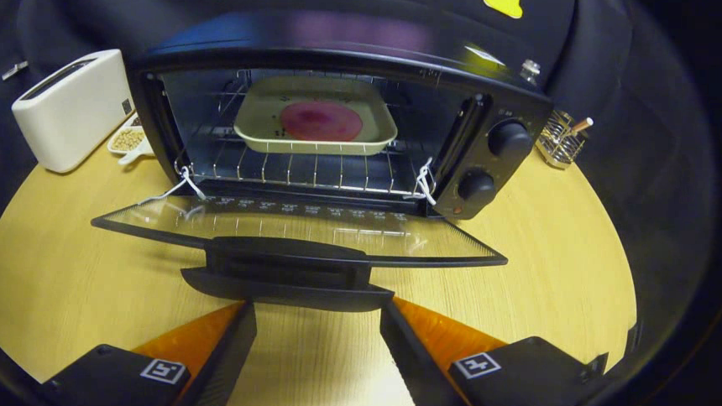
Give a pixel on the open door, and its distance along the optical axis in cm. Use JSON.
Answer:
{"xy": [296, 230], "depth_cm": 25.7}

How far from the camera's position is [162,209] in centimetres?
23.5

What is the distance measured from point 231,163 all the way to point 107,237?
0.18 m

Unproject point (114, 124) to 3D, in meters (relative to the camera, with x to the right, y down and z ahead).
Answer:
(-0.403, -0.151, 0.302)

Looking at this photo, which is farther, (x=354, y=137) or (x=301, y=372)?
(x=354, y=137)

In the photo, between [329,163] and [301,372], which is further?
[329,163]

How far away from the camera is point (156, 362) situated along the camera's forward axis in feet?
0.19

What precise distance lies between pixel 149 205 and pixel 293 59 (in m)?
0.24

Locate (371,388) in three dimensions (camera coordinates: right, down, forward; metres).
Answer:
(0.017, 0.172, 0.174)

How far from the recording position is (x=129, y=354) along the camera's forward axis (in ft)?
0.18

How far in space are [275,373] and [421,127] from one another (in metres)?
0.30

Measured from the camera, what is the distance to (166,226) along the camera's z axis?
222 mm

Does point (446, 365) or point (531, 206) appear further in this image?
point (531, 206)

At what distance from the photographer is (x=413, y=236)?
27.9 centimetres

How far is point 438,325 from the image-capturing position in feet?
0.39

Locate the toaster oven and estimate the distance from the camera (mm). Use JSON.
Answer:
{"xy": [340, 63], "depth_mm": 135}

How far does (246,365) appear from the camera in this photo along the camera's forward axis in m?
0.17

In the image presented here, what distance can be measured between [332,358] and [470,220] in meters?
0.23

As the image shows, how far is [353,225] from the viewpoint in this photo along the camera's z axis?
273mm
